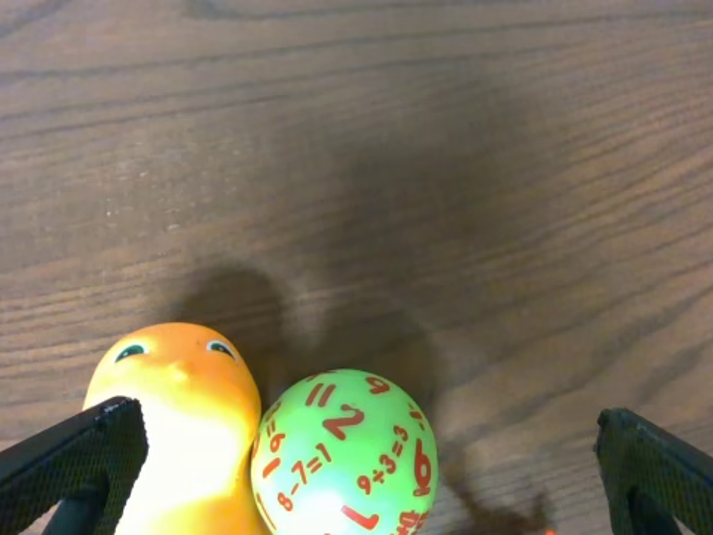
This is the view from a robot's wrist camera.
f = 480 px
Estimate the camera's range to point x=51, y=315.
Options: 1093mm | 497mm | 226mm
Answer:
226mm
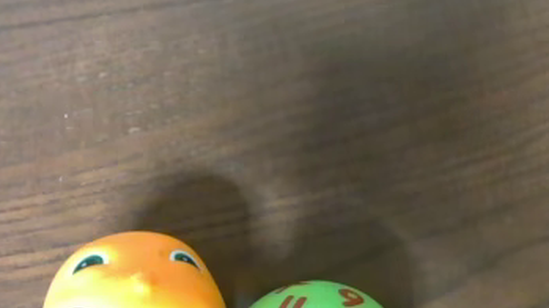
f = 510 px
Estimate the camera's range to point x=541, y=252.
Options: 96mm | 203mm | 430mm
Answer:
203mm
